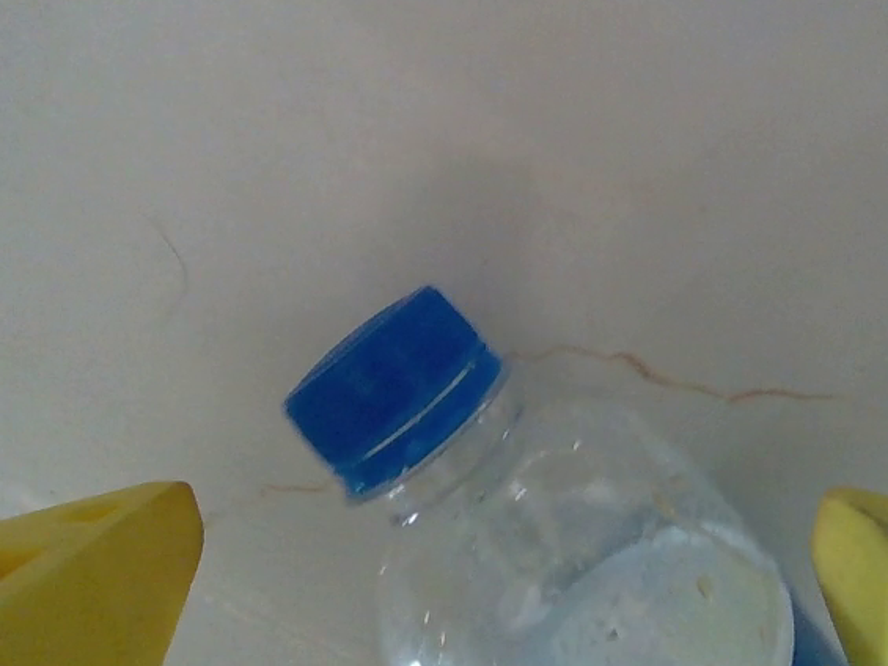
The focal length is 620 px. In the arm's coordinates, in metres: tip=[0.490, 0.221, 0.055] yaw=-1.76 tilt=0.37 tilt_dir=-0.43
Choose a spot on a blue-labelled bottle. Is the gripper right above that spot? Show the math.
Blue-labelled bottle: at (563, 544)
Spot straight below the gripper: (492, 440)
Offset right in the image ≈ 0.013 m
Offset up in the image ≈ -0.018 m
Image right, in the arm's axes = (cos(yaw), sin(yaw)) = (cos(-1.76), sin(-1.76)) = (-0.188, -0.982)
Image up, in the arm's axes = (-sin(yaw), cos(yaw)) = (0.982, -0.188)
Move = offset right · image right + offset up · image up = 0.013 · (-0.188, -0.982) + (-0.018) · (0.982, -0.188) = (-0.020, -0.009) m
Target = tip + move = (0.490, 0.221) + (-0.020, -0.009) = (0.470, 0.212) m
Distance to move = √((-0.020)² + (-0.009)²) = 0.022 m
Lined up (within 0.02 m)? 0.022 ≥ 0.02, so no
